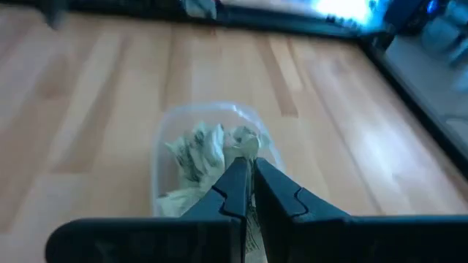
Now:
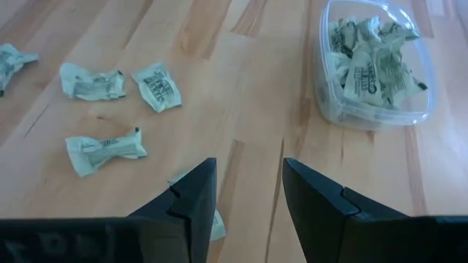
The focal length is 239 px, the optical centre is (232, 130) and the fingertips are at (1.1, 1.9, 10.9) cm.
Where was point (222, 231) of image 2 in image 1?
out of view
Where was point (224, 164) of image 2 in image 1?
out of view
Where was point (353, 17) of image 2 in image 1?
[201, 124]
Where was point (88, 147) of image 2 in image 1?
out of view
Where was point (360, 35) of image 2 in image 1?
[205, 161]
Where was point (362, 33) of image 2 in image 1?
[207, 159]
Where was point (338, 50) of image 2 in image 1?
[188, 174]
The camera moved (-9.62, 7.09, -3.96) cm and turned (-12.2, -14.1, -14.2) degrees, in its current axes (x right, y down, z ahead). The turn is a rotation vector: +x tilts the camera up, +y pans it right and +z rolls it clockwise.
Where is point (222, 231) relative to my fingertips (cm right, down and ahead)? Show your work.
Match in image 1: out of view, so can't triangulate
Estimated depth ≈ 17.4 cm
Right of the camera = (x - centre x) · depth / focal length = (222 - 232) · 17.4 / 239 = -0.7 cm
Down from the camera = (y - centre y) · depth / focal length = (231 - 130) · 17.4 / 239 = 7.4 cm
From the fingertips = (right, down, depth) - fingertips = (-0.7, 7.4, 17.4) - (1.1, 1.9, 10.9) = (-1.8, 5.5, 6.5) cm
Is that point where the fingertips would close? no
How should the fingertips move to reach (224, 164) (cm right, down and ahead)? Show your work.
Match in image 1: out of view, so can't triangulate
Estimated depth ≈ 19.9 cm
Right of the camera = (x - centre x) · depth / focal length = (224 - 232) · 19.9 / 239 = -0.7 cm
Down from the camera = (y - centre y) · depth / focal length = (164 - 130) · 19.9 / 239 = 2.8 cm
From the fingertips = (right, down, depth) - fingertips = (-0.7, 2.8, 19.9) - (1.1, 1.9, 10.9) = (-1.8, 0.9, 9.0) cm
Is that point where the fingertips would close? no
